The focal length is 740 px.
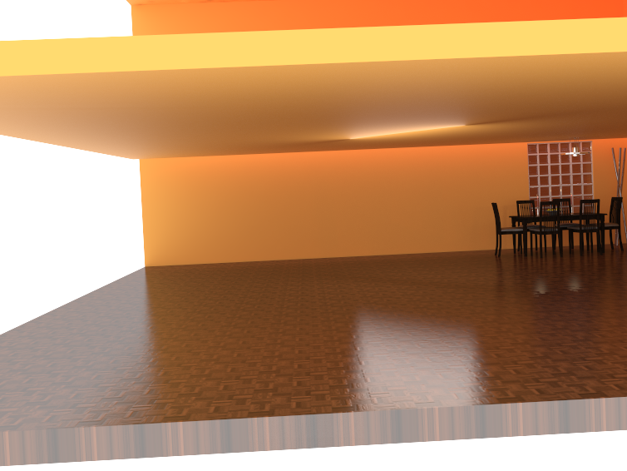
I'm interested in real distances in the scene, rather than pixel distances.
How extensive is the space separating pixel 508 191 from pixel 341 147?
3106 millimetres

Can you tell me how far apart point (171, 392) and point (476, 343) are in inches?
83.1

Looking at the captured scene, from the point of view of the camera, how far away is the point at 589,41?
11.7 feet

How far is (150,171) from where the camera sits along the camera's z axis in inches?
470

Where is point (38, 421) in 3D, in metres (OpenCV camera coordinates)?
(-1.39, 0.94, 3.79)

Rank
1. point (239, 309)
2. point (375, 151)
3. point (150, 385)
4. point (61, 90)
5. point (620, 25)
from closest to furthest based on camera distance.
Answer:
point (620, 25), point (61, 90), point (150, 385), point (239, 309), point (375, 151)

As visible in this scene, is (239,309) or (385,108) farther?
(239,309)

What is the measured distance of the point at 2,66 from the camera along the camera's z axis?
11.6 ft

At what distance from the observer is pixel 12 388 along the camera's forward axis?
450 centimetres

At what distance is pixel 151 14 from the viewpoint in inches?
464

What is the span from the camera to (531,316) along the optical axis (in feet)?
19.6

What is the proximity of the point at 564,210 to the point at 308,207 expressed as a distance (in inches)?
160

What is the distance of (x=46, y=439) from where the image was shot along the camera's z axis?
3653 mm

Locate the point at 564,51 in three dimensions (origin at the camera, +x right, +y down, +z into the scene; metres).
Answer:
(1.23, -0.90, 3.57)

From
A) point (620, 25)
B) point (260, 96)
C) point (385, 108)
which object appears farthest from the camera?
point (385, 108)

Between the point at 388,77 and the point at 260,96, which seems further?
the point at 260,96

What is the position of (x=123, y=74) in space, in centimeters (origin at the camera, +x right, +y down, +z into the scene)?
(-94, -79, 364)

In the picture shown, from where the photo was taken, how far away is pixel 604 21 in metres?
3.56

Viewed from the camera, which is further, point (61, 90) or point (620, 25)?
point (61, 90)

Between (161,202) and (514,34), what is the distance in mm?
9092

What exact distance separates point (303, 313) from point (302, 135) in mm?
2266

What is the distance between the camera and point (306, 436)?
367 cm

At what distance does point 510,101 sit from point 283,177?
6653 mm
